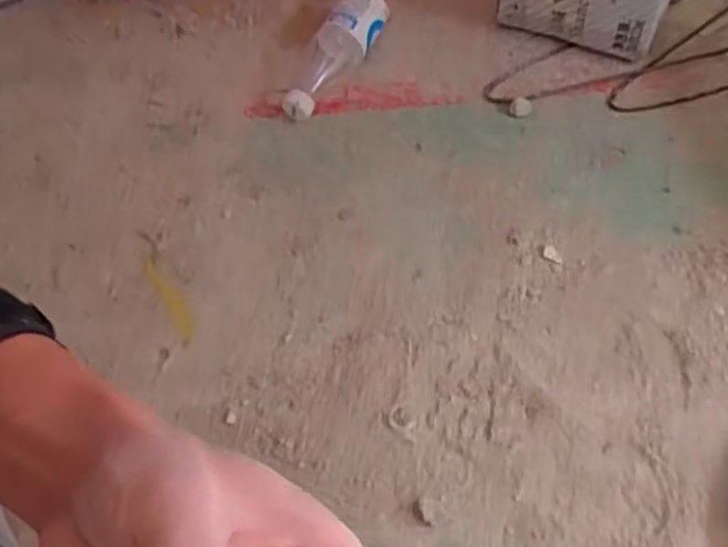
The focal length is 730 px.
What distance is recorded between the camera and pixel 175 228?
29.07 inches

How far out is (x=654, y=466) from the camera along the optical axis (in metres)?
0.571

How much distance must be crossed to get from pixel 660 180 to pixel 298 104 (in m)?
0.384

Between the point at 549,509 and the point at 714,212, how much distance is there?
33.8 cm

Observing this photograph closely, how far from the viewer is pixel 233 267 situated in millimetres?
713

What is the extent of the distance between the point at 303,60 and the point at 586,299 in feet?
1.435

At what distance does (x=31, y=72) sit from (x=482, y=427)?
70.0 centimetres

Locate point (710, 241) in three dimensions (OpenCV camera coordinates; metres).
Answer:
(0.325, -0.030, 0.670)

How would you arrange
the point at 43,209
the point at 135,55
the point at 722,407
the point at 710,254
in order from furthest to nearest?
the point at 135,55
the point at 43,209
the point at 710,254
the point at 722,407

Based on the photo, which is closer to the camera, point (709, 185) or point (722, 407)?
point (722, 407)

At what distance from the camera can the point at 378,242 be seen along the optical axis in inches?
27.90

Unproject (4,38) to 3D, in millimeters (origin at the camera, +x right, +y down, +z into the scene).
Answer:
(-466, -305, 954)

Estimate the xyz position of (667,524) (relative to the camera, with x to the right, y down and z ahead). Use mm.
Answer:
(229, 189, 543)

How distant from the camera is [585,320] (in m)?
0.638

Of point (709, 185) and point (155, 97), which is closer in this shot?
point (709, 185)

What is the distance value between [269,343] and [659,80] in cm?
50.7

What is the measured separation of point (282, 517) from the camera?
0.254 meters

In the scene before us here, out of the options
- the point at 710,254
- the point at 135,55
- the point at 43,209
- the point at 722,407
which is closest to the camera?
the point at 722,407

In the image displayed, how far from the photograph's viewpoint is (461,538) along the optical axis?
56.2 cm

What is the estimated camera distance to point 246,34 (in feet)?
2.968

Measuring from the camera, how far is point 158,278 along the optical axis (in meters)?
0.706

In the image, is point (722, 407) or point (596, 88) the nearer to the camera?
point (722, 407)

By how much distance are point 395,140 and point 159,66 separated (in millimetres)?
311
